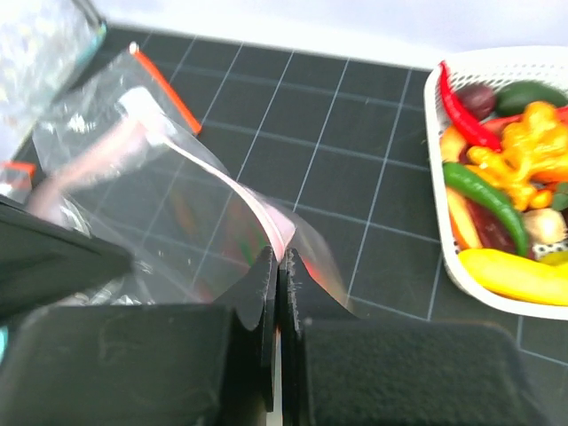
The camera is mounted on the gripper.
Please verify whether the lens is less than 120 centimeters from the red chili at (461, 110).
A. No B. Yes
B
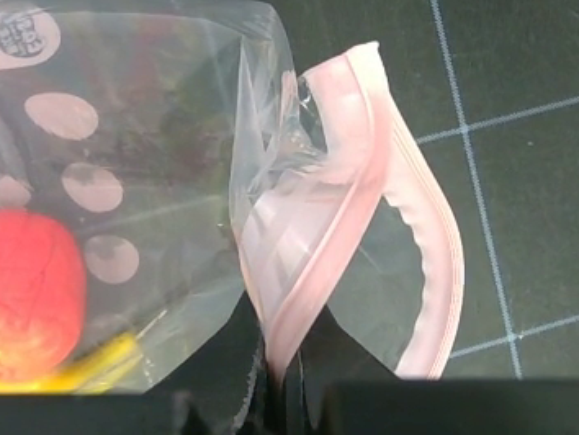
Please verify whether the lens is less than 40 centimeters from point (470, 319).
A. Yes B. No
A
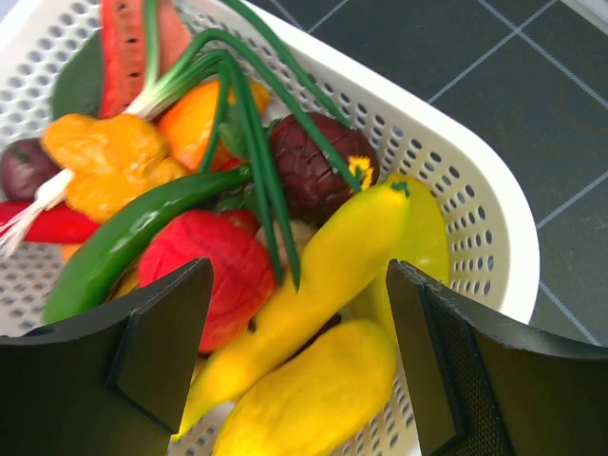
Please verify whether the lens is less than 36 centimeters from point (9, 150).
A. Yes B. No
A
